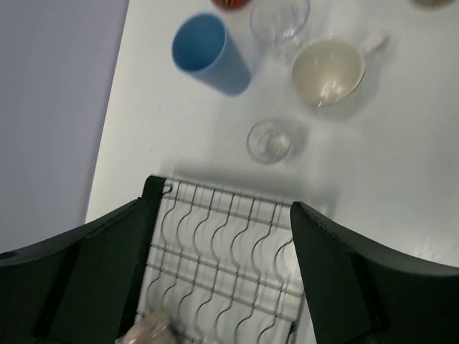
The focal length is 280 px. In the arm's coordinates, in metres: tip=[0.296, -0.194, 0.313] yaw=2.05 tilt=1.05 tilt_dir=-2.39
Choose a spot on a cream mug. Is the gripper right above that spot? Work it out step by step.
Cream mug: pixel (327, 71)
Where the gripper would land: (310, 207)
Error right in the picture ≈ 0.036 m
Error up in the picture ≈ 0.176 m
Picture right, in the arm's axes = (cos(yaw), sin(yaw)) = (cos(2.05), sin(2.05)) = (-0.461, 0.887)
Picture up, in the arm's axes = (-sin(yaw), cos(yaw)) = (-0.887, -0.461)
Move = error right · picture right + error up · picture up = 0.036 · (-0.461, 0.887) + 0.176 · (-0.887, -0.461) = (-0.173, -0.049) m
New position = tip + move = (0.296, -0.194) + (-0.173, -0.049) = (0.123, -0.243) m
Distance to move = √((-0.173)² + (-0.049)²) = 0.180 m
Lined up (within 0.02 m)? 0.180 ≥ 0.02, so no
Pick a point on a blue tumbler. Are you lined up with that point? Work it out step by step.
Blue tumbler: pixel (206, 54)
Where the gripper would land: (310, 207)
Error right in the picture ≈ -0.147 m
Error up in the picture ≈ 0.241 m
Picture right, in the arm's axes = (cos(yaw), sin(yaw)) = (cos(2.05), sin(2.05)) = (-0.461, 0.887)
Picture up, in the arm's axes = (-sin(yaw), cos(yaw)) = (-0.887, -0.461)
Move = error right · picture right + error up · picture up = -0.147 · (-0.461, 0.887) + 0.241 · (-0.887, -0.461) = (-0.146, -0.241) m
New position = tip + move = (0.296, -0.194) + (-0.146, -0.241) = (0.150, -0.435) m
Distance to move = √((-0.146)² + (-0.241)²) = 0.282 m
Lined up (within 0.02 m)? 0.282 ≥ 0.02, so no
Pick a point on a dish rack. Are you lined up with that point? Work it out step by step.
Dish rack: pixel (222, 270)
Where the gripper would land: (310, 207)
Error right in the picture ≈ -0.141 m
Error up in the picture ≈ -0.106 m
Picture right, in the arm's axes = (cos(yaw), sin(yaw)) = (cos(2.05), sin(2.05)) = (-0.461, 0.887)
Picture up, in the arm's axes = (-sin(yaw), cos(yaw)) = (-0.887, -0.461)
Move = error right · picture right + error up · picture up = -0.141 · (-0.461, 0.887) + (-0.106) · (-0.887, -0.461) = (0.159, -0.076) m
New position = tip + move = (0.296, -0.194) + (0.159, -0.076) = (0.455, -0.270) m
Distance to move = √(0.159² + (-0.076)²) = 0.176 m
Lined up (within 0.02 m)? 0.176 ≥ 0.02, so no
